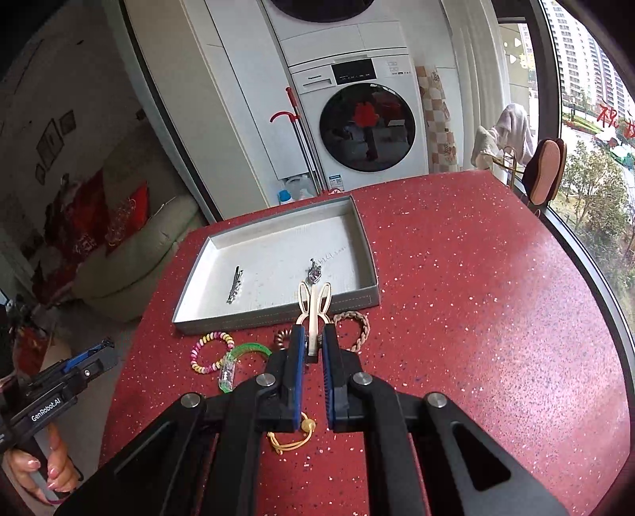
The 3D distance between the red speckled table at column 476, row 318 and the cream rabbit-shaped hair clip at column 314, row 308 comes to 20.4 cm.
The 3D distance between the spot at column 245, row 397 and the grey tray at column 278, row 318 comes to 22.7 cm.
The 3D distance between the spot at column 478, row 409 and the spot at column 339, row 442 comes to 13.5 cm.
